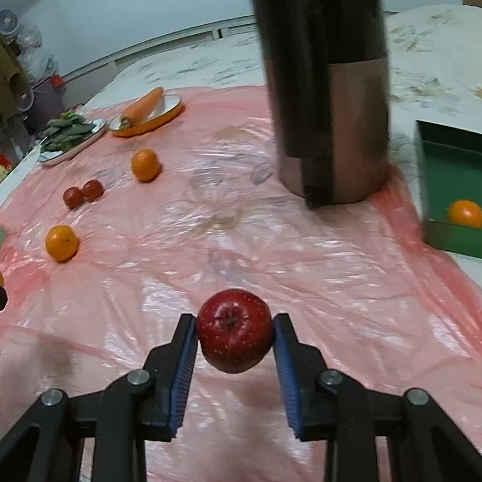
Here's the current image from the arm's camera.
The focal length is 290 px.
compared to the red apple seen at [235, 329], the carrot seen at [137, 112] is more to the left in this shot.
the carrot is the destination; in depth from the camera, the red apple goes farther
